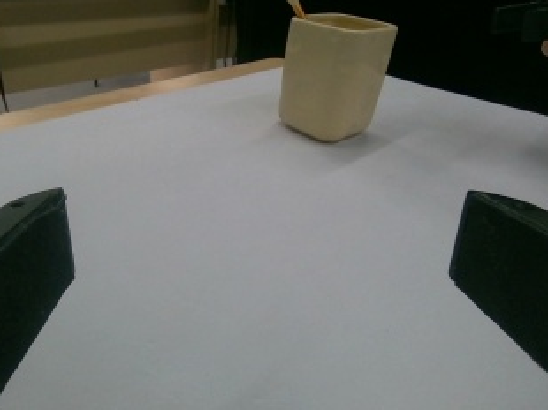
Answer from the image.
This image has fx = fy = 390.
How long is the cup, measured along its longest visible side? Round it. ~14 centimetres
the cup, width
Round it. ~10 centimetres
